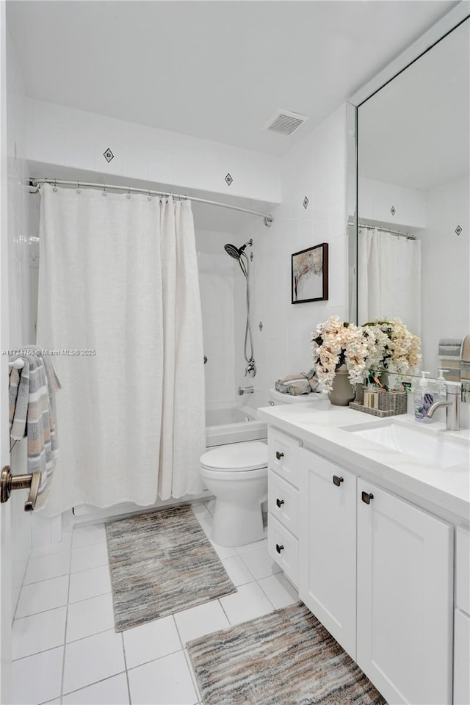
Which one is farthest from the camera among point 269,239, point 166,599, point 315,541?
point 269,239

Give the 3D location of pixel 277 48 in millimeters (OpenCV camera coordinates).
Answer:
(193, -1388, 1575)

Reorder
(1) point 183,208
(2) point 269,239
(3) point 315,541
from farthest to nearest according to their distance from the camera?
(2) point 269,239, (1) point 183,208, (3) point 315,541

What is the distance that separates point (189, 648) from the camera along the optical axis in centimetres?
131

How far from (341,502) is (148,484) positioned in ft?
4.61

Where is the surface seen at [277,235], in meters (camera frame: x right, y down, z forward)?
(0.32, -0.89, 2.63)

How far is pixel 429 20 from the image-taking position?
1.42m

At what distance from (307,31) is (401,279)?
1145 mm

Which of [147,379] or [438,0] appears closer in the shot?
[438,0]

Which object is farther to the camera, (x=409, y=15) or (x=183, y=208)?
(x=183, y=208)

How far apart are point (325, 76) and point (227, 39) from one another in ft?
1.75

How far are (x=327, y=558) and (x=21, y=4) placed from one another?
241 cm

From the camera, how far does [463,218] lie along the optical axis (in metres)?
1.33

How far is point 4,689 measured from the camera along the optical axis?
607 mm

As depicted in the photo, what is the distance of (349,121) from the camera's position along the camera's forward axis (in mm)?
1895

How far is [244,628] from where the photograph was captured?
4.57ft

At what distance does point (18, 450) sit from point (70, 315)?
808 mm

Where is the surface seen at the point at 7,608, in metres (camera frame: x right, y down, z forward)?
(-0.46, 0.51, 0.69)

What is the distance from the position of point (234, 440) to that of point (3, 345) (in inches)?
75.0

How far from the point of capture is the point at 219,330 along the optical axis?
354 centimetres

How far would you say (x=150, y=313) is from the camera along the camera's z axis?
7.11 feet

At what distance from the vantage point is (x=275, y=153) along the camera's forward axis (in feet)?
8.17

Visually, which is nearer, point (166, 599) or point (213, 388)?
point (166, 599)
